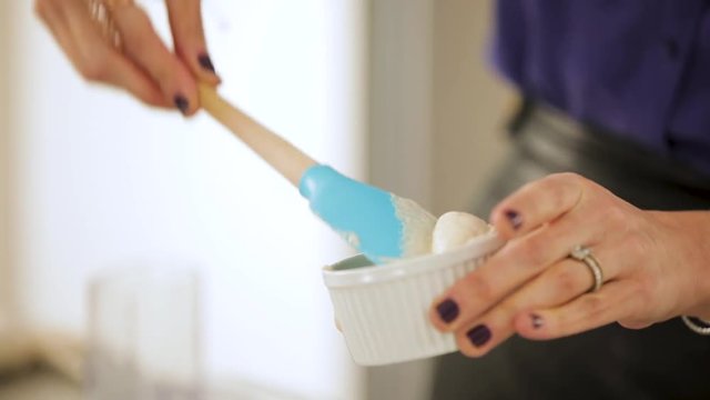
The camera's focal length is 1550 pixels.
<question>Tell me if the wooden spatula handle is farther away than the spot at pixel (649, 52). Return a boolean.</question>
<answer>false</answer>
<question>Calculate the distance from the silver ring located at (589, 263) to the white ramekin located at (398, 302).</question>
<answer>92 mm</answer>
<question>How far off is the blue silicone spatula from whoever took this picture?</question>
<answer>777 mm</answer>
